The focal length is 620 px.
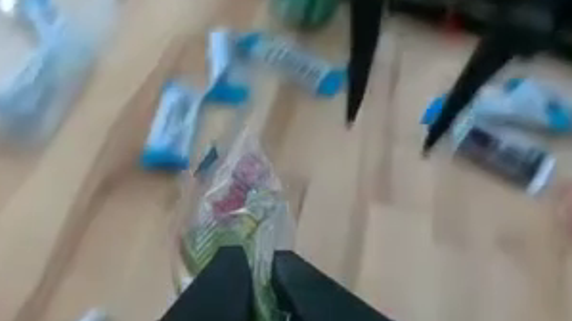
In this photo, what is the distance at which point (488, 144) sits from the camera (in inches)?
19.81

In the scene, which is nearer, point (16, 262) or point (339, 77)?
point (16, 262)

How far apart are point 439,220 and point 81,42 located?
1.003 ft

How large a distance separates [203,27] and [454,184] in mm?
251

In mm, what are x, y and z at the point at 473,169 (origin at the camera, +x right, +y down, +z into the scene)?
(139, 7, 489)

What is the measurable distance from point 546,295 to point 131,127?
0.295 meters

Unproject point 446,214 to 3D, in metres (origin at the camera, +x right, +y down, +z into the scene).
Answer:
(0.109, 0.038, 0.446)

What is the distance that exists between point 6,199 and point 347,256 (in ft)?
0.705

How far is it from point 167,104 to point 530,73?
0.361 metres

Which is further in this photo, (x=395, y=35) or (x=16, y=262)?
(x=395, y=35)

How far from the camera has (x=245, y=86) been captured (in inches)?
19.38

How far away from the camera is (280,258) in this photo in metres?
0.101

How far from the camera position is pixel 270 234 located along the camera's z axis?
0.117 m

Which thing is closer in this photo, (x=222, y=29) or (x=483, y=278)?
(x=483, y=278)

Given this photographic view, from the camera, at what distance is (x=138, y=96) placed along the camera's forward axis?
46.2cm

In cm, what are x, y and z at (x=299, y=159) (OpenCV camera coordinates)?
(0.8, -0.1, 45.3)

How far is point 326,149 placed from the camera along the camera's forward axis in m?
0.467

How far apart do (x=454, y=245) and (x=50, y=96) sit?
29.2 cm

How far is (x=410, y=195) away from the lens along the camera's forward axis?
0.451 m

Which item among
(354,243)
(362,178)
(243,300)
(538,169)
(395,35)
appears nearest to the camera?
(243,300)

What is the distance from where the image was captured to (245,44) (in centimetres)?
53.8

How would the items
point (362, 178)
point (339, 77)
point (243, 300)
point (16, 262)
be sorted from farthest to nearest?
point (339, 77), point (362, 178), point (16, 262), point (243, 300)

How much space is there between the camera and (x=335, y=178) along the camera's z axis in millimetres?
446
